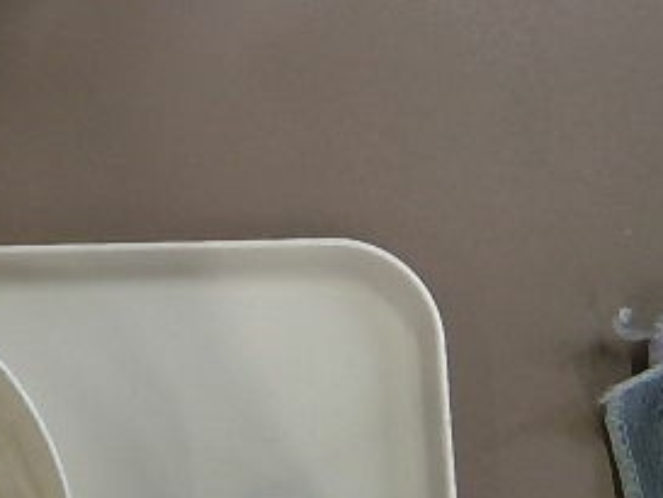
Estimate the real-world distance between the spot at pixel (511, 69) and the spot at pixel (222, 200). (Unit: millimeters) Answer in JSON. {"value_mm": 111}
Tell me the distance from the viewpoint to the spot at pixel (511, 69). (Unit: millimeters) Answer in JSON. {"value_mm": 398}
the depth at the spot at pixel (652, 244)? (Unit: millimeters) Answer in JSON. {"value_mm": 388}
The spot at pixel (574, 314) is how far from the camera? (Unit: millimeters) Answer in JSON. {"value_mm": 381}
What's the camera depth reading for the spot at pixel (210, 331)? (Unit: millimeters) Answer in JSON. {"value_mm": 368}
